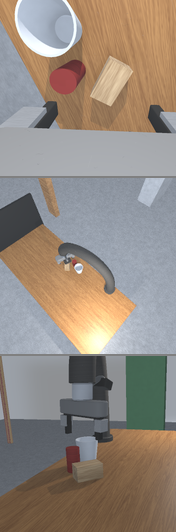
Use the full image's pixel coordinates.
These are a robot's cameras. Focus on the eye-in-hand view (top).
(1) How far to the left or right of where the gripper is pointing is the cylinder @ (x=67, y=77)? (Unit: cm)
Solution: 5.0 centimeters to the left.
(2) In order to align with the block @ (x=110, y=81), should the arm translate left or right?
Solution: Right.
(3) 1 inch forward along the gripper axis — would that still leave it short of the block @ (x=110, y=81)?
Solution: Yes.
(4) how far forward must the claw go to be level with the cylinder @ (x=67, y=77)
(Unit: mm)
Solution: 44 millimeters.
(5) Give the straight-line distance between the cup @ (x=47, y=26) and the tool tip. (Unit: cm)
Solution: 15.5 centimeters.
